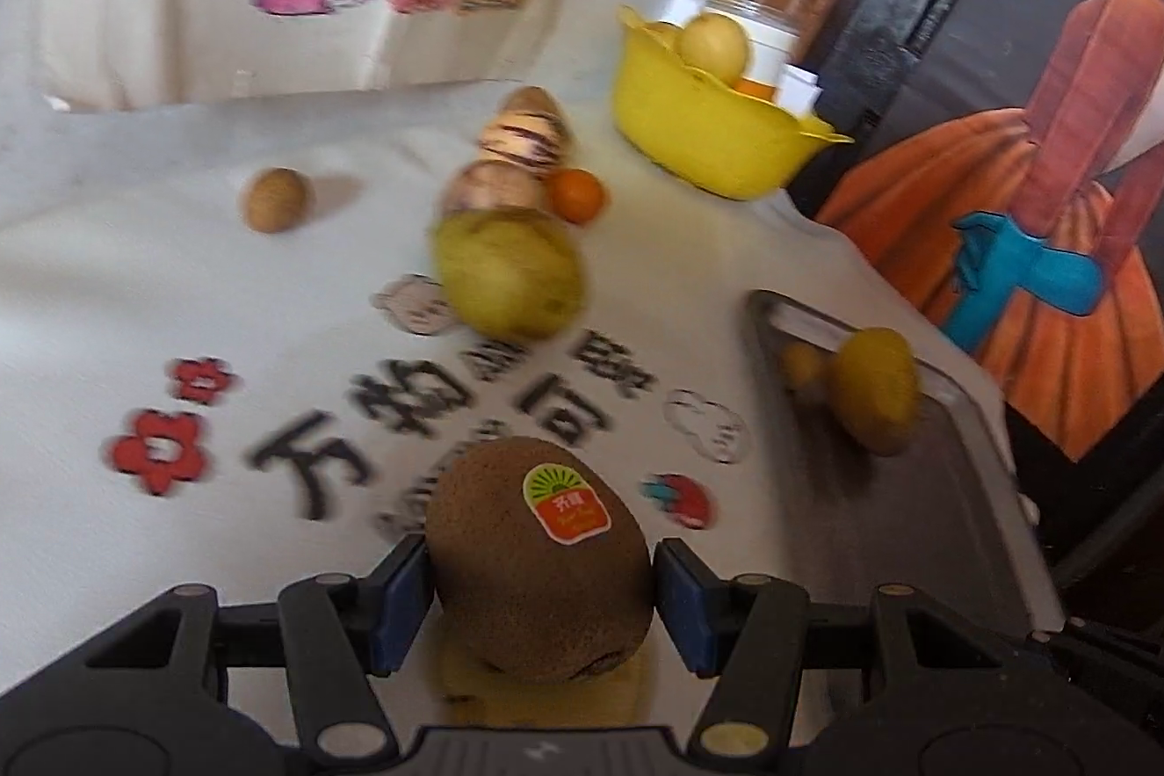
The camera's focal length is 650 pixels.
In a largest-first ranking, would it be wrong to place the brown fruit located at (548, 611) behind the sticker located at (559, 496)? Yes.
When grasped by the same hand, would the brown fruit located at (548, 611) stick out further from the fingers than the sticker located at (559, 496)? Yes.
